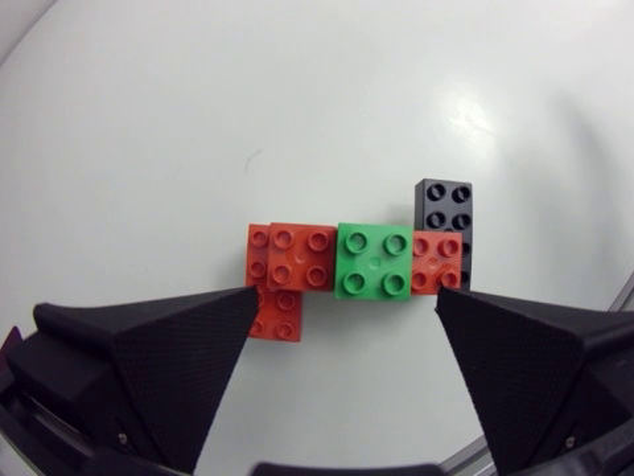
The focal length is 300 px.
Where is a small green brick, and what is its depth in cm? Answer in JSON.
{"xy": [373, 245], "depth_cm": 12.0}
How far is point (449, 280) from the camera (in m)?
0.14
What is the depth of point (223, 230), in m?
0.21
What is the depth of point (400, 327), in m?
0.21
